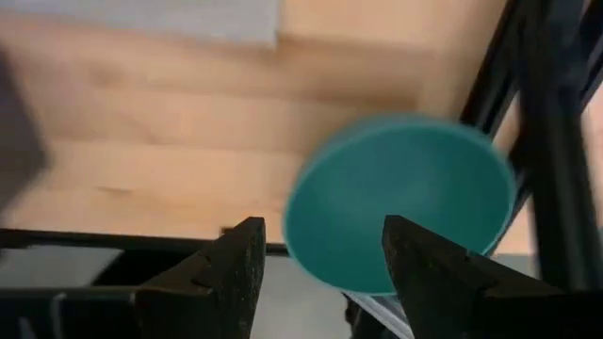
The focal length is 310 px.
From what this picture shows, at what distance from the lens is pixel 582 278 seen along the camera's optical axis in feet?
0.436

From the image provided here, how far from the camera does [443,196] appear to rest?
0.774 feet

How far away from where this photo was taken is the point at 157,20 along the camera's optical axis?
18.7 cm

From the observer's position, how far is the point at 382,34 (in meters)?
0.198

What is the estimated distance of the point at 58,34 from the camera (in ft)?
0.624

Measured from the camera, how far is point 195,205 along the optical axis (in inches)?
10.67

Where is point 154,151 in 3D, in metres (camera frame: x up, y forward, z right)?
(0.016, 0.239, -0.113)

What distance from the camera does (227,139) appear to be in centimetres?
23.6

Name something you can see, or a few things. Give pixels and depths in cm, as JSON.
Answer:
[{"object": "bowl", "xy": [400, 203], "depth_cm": 25.2}]

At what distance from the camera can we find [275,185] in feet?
0.859

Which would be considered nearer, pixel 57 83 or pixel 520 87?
pixel 520 87

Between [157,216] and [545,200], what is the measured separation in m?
0.281

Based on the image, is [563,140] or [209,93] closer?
[563,140]

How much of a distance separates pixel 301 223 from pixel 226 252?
13.9 centimetres

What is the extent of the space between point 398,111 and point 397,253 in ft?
0.520

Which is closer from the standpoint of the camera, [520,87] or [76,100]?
[520,87]

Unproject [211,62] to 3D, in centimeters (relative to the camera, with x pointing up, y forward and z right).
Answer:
(7.3, 20.3, -5.8)

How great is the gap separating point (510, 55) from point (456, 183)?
9.0cm
